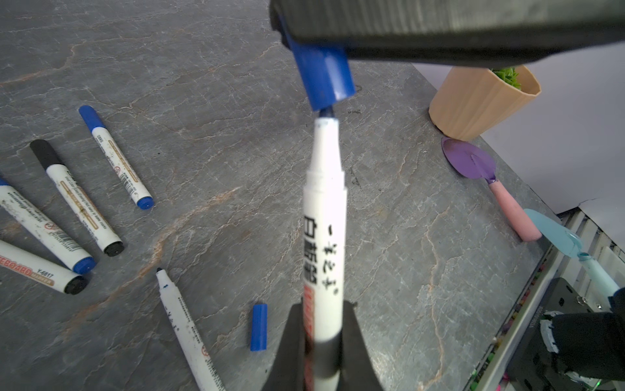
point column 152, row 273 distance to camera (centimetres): 20.0
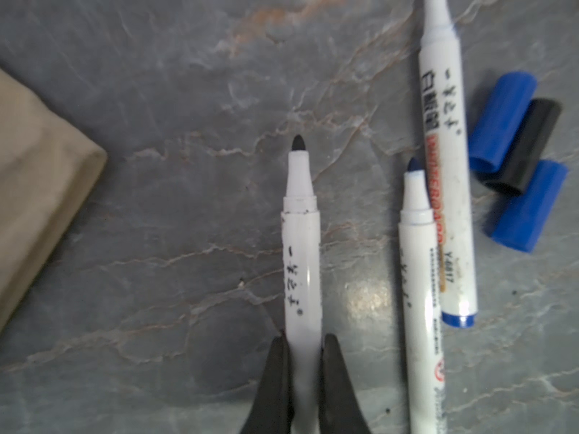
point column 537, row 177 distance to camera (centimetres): 9.2
